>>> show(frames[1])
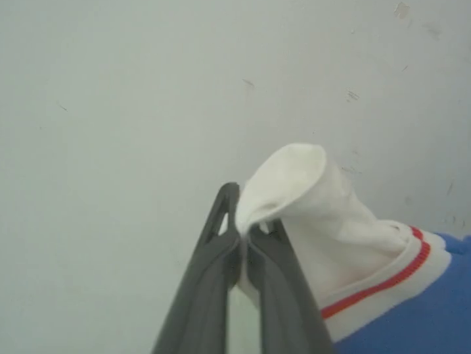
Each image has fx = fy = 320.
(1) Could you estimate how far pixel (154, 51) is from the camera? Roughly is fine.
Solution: approx. 0.32 metres
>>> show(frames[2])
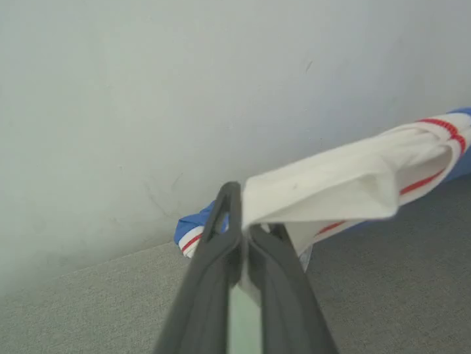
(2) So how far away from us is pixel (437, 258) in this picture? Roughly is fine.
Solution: approx. 0.29 metres
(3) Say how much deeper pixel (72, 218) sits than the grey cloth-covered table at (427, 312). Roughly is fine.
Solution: approx. 0.20 metres
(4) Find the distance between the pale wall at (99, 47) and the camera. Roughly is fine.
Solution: approx. 0.32 metres
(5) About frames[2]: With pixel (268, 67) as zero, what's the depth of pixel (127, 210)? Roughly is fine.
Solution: approx. 0.09 metres
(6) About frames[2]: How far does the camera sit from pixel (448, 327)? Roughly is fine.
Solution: approx. 0.24 metres
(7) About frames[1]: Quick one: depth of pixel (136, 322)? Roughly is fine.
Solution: approx. 0.47 metres
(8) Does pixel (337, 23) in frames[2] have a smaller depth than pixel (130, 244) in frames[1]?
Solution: yes
